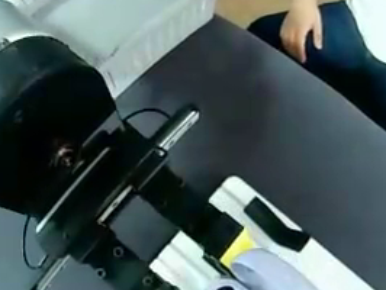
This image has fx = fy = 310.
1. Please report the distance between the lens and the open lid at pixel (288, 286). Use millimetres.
About 104mm
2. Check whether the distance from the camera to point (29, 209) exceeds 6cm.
Yes
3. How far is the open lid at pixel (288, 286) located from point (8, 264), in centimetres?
About 35cm
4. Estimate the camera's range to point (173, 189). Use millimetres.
About 152mm
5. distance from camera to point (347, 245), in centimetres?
About 29cm
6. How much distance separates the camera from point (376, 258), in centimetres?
About 28cm
